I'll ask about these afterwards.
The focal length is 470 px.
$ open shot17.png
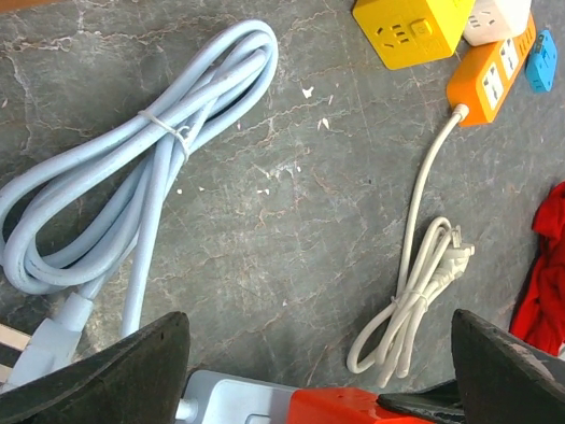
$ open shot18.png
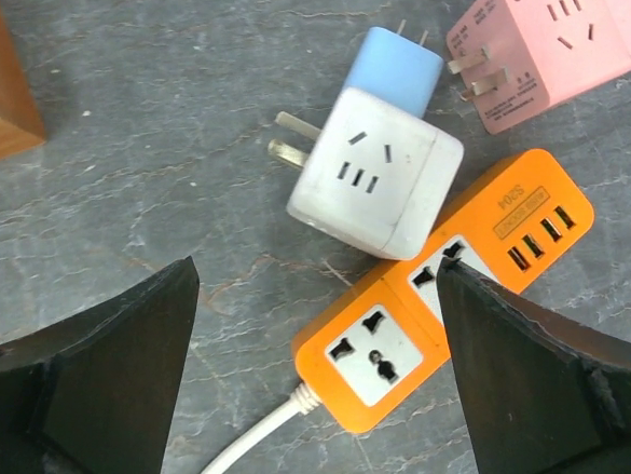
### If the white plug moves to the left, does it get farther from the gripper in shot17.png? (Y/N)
Y.

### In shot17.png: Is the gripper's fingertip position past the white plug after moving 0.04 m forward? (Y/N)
Y.

